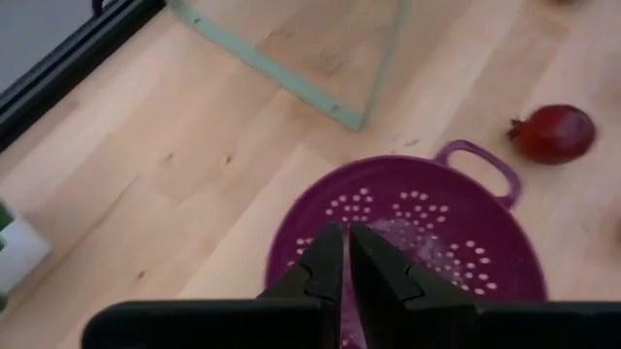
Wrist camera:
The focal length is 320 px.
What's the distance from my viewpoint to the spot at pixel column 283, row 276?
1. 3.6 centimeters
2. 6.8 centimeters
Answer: 2
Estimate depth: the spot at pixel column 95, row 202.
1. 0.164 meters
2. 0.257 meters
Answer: 2
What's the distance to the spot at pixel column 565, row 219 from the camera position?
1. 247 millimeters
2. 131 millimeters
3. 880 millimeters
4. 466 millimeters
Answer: 1
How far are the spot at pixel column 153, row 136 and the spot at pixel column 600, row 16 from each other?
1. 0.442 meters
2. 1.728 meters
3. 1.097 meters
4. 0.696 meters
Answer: 1
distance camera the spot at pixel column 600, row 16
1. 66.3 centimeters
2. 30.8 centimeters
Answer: 2
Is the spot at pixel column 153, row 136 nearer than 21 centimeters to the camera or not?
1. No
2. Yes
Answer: 1
